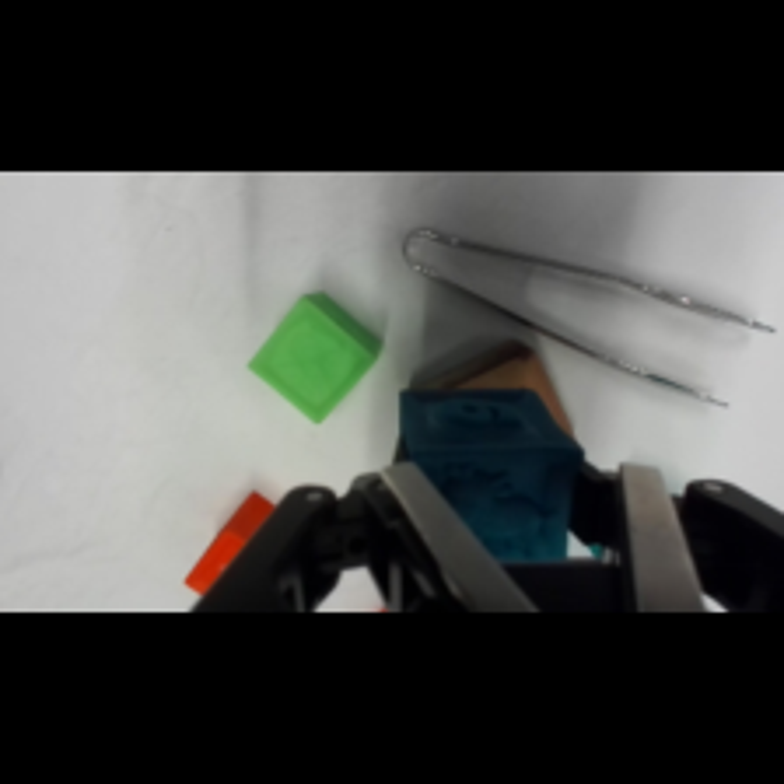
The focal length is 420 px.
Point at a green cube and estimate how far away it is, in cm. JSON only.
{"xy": [320, 351], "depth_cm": 24.4}
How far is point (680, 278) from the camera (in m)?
0.270
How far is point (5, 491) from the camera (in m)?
0.332
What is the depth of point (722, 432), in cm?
29.1
